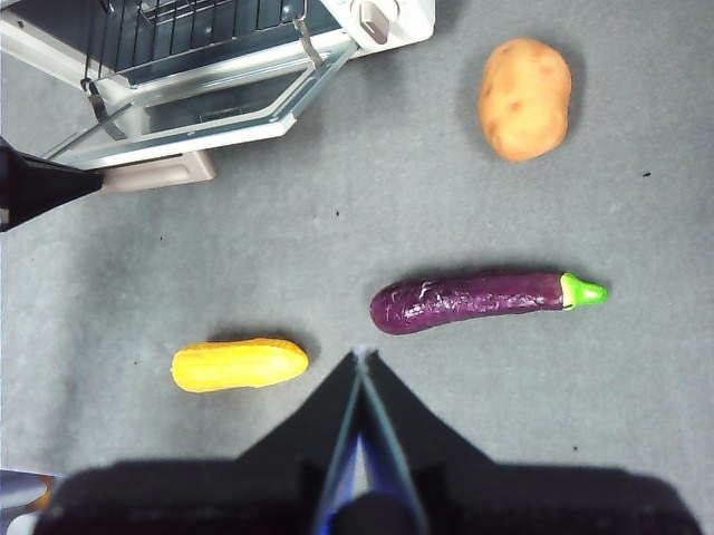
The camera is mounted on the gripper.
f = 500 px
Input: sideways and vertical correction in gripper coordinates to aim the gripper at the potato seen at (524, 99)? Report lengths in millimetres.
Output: right: 112 mm; up: 53 mm
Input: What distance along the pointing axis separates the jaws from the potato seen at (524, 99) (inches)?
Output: 10.1 in
